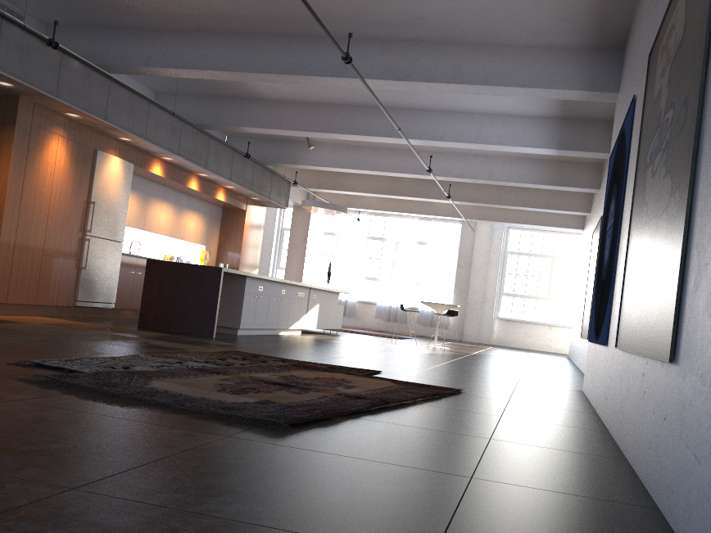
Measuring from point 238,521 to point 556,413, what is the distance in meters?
4.10

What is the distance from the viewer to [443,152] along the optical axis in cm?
1466

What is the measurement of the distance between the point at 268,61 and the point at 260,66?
114mm

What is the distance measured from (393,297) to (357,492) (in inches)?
814

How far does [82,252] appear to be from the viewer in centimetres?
1062

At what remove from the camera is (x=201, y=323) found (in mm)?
9971

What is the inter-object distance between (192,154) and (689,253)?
10.6 meters

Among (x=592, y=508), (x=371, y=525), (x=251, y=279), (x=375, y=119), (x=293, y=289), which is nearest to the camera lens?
(x=371, y=525)

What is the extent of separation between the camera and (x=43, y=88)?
8.84 meters

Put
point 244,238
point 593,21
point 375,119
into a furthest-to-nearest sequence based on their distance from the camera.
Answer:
point 244,238
point 375,119
point 593,21

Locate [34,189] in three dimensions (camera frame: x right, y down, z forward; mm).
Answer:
(-4117, -985, 9584)

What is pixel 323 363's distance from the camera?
7612 millimetres

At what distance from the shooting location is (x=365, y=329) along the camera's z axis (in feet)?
71.8

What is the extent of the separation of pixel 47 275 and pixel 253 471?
8238 mm

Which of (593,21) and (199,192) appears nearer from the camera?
(593,21)

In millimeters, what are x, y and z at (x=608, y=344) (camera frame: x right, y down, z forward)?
(2072, 637, 5837)

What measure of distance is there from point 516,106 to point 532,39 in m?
2.61

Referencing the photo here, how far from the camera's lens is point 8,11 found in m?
9.85

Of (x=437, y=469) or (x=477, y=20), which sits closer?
(x=437, y=469)

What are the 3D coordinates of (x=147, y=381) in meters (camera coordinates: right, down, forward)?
(-1.28, 0.71, 4.52)

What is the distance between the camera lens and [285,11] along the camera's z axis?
862 centimetres

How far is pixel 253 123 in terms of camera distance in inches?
495

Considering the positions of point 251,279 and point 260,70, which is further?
point 251,279
